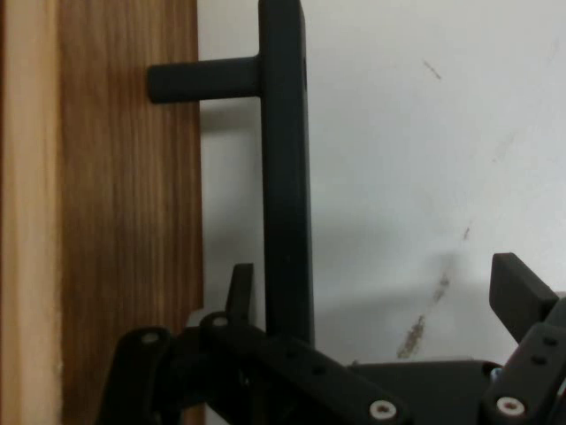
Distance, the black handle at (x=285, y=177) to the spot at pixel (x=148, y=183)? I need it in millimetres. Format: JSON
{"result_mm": 49}
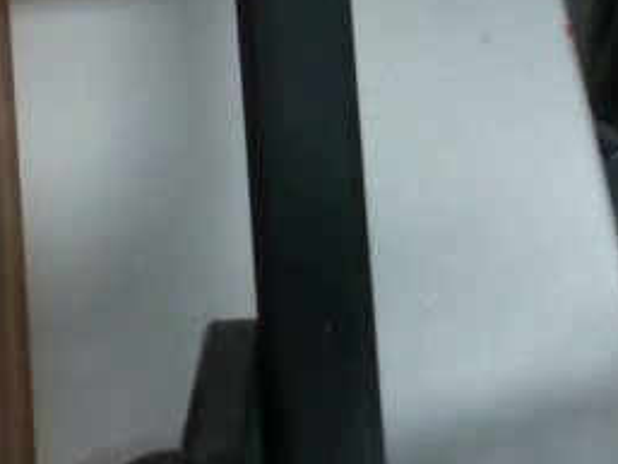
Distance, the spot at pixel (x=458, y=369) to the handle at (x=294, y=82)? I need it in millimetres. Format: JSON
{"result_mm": 86}
